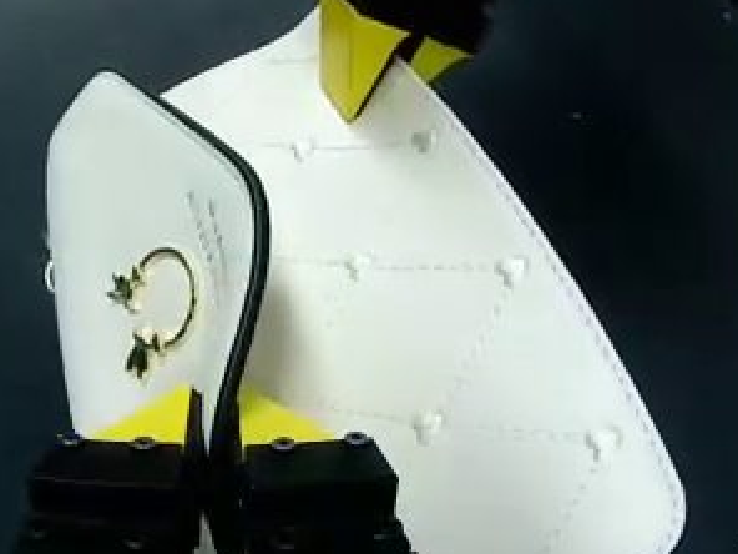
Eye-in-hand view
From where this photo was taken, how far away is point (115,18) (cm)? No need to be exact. Close to 27 centimetres.
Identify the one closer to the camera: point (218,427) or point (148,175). Point (218,427) is closer.
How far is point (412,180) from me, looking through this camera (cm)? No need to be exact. Maybe 15 centimetres.
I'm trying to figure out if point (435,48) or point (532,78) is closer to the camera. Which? That would be point (435,48).
